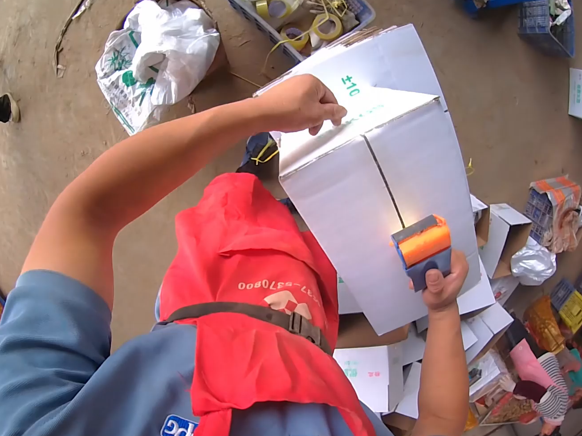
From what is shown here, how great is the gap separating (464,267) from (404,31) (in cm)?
54.5

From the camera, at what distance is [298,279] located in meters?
0.417

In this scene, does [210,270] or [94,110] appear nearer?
[210,270]

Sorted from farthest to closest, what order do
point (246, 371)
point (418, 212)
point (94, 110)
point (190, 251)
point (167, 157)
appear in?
1. point (94, 110)
2. point (190, 251)
3. point (418, 212)
4. point (167, 157)
5. point (246, 371)

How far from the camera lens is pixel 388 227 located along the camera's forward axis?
0.386 meters

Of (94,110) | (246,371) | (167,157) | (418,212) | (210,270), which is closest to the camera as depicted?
(246,371)

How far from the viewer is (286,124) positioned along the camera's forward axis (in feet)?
1.010

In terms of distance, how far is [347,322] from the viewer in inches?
43.12

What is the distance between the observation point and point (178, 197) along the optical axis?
136.2 cm

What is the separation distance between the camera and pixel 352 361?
3.349ft

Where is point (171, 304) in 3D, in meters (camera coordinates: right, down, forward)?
(-0.198, 0.143, 0.408)

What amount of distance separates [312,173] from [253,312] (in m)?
0.198

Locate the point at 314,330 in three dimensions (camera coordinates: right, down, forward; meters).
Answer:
(0.032, 0.156, 0.357)

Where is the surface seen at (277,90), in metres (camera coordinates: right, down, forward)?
(-0.017, -0.153, 0.303)

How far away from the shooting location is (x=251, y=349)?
0.727 feet

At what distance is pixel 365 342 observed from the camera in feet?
3.489

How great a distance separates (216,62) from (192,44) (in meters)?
0.334

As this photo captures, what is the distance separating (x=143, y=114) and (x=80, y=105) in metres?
0.588

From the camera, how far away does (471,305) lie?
3.801 ft

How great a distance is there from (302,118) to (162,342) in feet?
0.937

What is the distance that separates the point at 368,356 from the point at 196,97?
4.493 ft

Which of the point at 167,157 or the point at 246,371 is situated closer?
the point at 246,371
